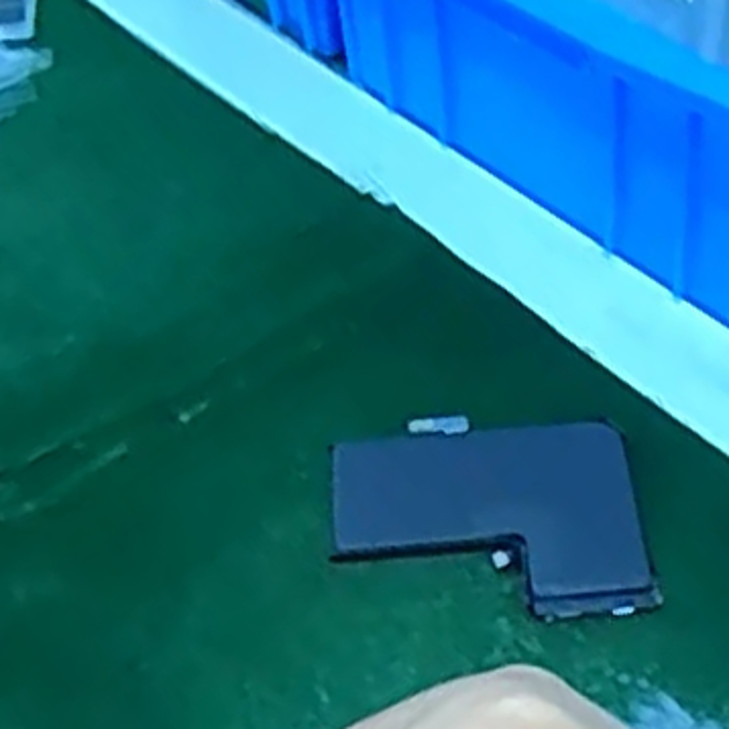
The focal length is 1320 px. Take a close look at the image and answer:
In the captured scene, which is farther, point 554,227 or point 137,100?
point 137,100

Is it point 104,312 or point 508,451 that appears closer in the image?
point 508,451

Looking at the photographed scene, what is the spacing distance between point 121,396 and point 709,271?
170 millimetres

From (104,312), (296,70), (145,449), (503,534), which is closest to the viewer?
(503,534)

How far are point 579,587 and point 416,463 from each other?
56 millimetres

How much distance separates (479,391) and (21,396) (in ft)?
0.423

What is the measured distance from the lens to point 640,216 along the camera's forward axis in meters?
0.388

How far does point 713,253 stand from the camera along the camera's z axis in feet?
1.207

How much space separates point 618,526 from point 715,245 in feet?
0.301

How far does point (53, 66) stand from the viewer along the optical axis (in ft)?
1.720

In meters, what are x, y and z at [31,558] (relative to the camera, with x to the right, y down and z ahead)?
(-0.082, 0.048, 0.339)

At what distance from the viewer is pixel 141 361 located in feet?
1.268

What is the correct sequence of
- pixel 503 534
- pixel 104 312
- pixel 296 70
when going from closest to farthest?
1. pixel 503 534
2. pixel 104 312
3. pixel 296 70

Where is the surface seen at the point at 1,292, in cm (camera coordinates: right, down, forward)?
(-11.1, -2.3, 42.3)

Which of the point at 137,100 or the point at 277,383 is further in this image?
the point at 137,100

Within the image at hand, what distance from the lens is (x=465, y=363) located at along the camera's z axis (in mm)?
369

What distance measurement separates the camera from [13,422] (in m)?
0.376

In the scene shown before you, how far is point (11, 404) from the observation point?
382mm

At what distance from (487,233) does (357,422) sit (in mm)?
94

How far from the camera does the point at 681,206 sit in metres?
0.369

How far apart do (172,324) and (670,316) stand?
0.147m

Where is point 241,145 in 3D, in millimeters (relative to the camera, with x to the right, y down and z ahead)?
(-43, -78, 474)

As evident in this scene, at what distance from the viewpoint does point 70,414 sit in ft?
1.227
